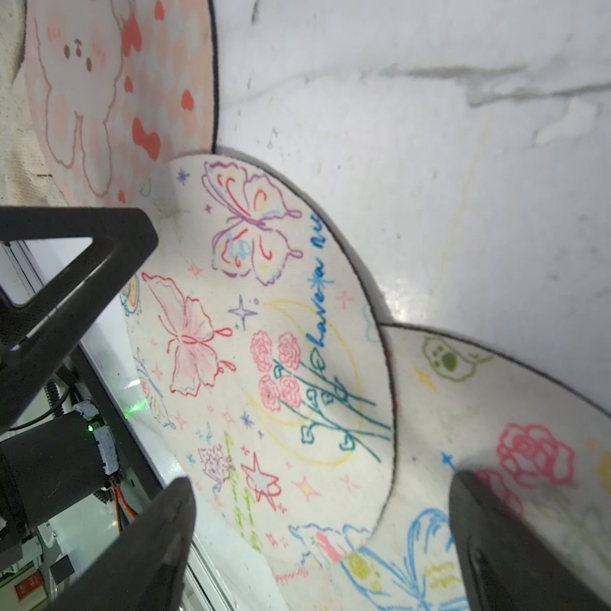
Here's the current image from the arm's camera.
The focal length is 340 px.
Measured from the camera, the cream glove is 25.5cm away.
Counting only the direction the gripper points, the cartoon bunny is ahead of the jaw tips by 14.4cm.
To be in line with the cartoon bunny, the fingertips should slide 12.2cm left.
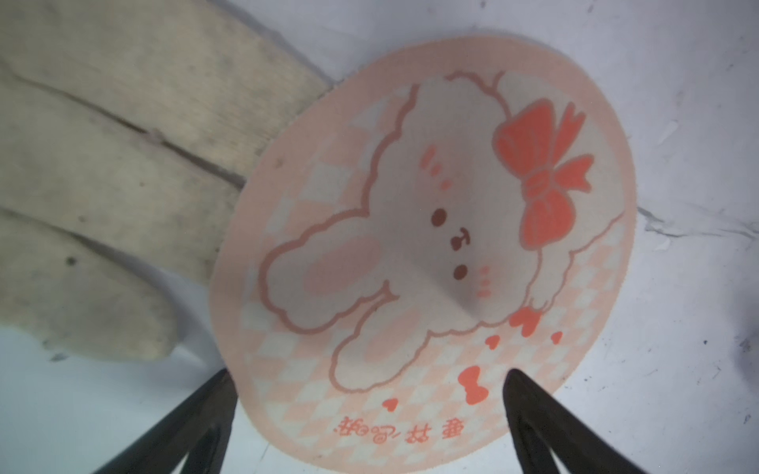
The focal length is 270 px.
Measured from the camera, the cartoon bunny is 9.5cm away.
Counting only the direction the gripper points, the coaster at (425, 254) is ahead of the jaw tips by 1.8cm.
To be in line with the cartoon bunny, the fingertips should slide 2.9cm right.
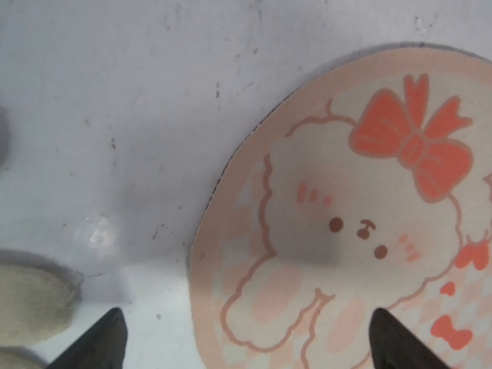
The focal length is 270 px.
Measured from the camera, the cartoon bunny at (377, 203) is 11.1cm away.
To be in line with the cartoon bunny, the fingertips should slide 5.1cm right.
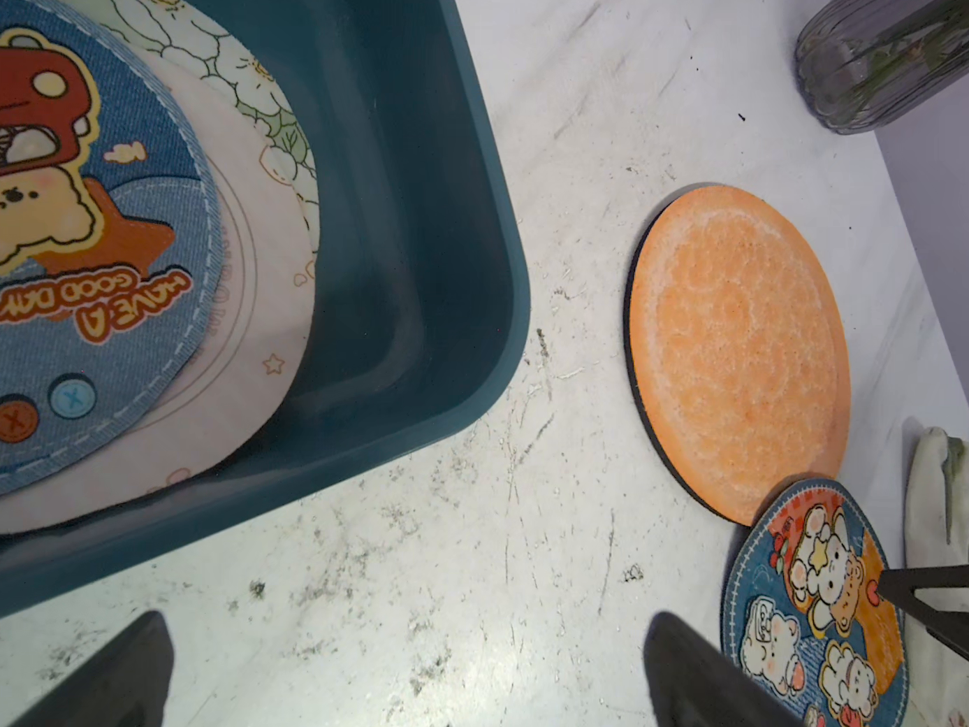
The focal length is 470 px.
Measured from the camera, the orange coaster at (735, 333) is 31.1cm away.
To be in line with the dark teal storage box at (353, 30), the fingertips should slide 3.1cm left.
